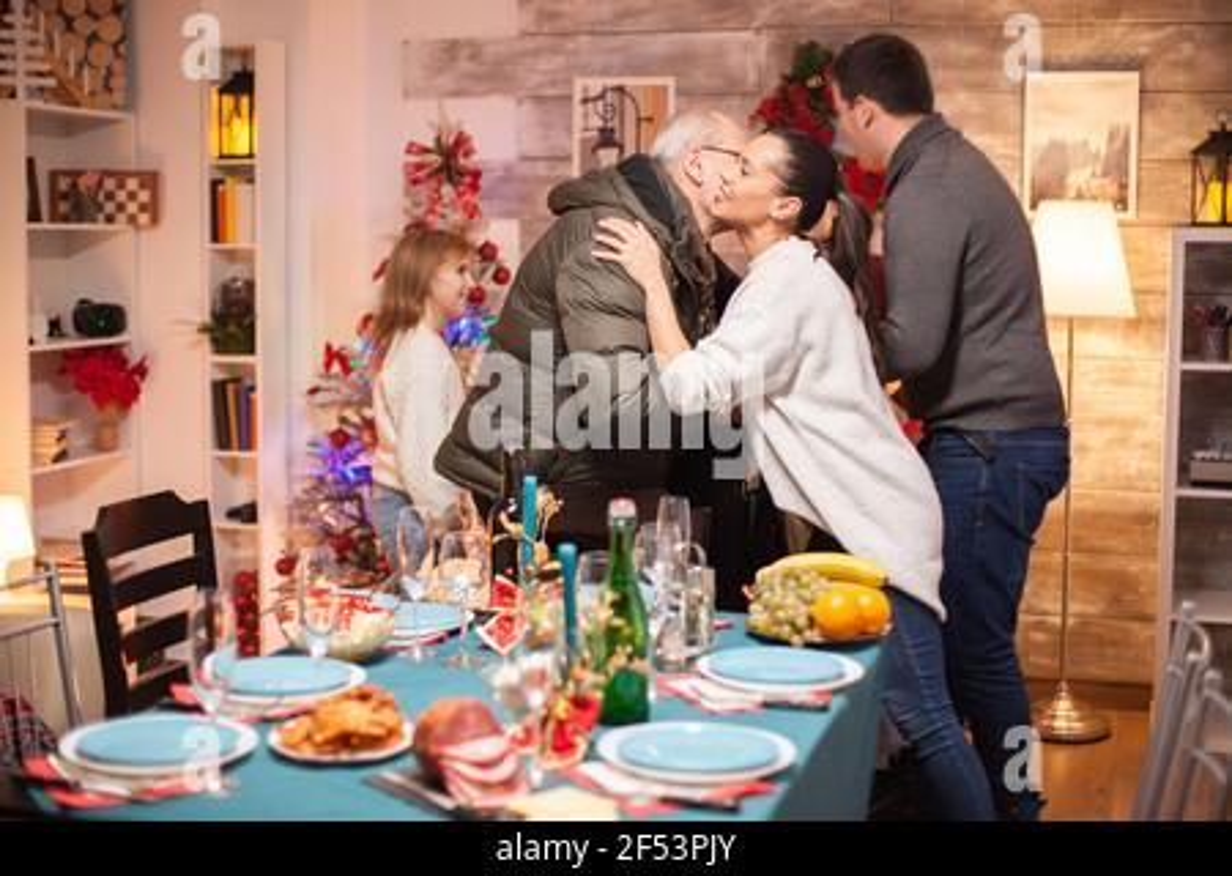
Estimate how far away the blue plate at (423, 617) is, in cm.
302.0
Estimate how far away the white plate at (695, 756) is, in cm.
225.4
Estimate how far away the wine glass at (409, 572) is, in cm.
293.9
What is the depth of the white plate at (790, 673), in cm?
268.8
